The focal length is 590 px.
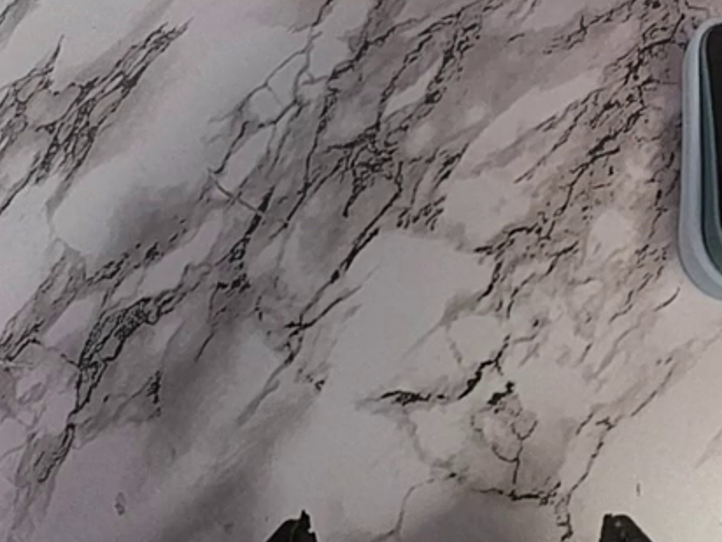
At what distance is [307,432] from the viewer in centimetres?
13.2

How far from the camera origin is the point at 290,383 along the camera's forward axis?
0.446ft

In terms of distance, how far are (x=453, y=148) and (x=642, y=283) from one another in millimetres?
57

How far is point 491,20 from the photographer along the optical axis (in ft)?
0.502

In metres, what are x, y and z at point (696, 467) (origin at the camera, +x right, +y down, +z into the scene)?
(0.071, 0.044, 0.109)

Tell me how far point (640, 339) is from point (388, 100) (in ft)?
0.288

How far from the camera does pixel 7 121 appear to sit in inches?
7.35

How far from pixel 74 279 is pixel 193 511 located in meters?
0.073

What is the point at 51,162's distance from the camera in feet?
0.573

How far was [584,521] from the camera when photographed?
0.112m

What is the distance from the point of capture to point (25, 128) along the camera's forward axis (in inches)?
7.21

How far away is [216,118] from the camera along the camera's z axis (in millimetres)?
163

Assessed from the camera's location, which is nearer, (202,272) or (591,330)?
(591,330)

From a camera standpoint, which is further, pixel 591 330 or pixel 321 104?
pixel 321 104

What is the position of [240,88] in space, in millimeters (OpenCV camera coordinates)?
(-36, -52, 164)

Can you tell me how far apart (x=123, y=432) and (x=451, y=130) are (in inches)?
4.51

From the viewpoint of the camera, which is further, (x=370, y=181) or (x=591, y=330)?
(x=370, y=181)

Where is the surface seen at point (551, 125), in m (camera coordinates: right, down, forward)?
(0.047, -0.037, 0.140)

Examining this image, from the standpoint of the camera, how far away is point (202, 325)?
145 millimetres

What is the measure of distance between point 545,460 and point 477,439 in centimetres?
1.6

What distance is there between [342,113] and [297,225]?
3.3 centimetres
